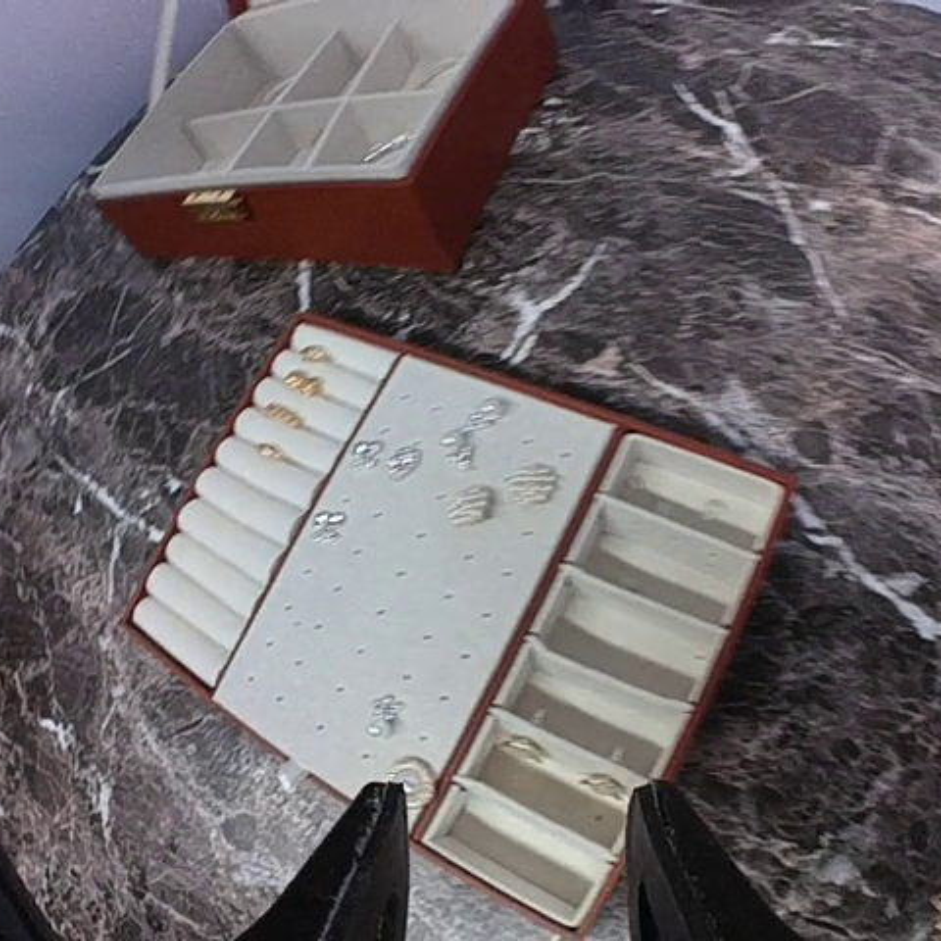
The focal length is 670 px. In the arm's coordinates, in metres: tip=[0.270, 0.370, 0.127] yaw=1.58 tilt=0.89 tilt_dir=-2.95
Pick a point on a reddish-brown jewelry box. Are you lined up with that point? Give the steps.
Reddish-brown jewelry box: at (334, 128)
Going straight down, the gripper lands at: (594, 783)
Gap right in the image ≈ -0.112 m
Gap up in the image ≈ 0.297 m
Image right, in the arm's axes = (cos(yaw), sin(yaw)) = (cos(1.58), sin(1.58)) = (-0.009, 1.000)
Image up, in the arm's axes = (-sin(yaw), cos(yaw)) = (-1.000, -0.009)
Move = gap right × image right + gap up × image up = -0.112 × (-0.009, 1.000) + 0.297 × (-1.000, -0.009) = (-0.296, -0.115) m
Goal = tip + move = (0.270, 0.370) + (-0.296, -0.115) = (-0.026, 0.255) m
Distance to move = √((-0.296)² + (-0.115)²) = 0.318 m
Lined up (within 0.02 m)? 0.318 ≥ 0.02, so no
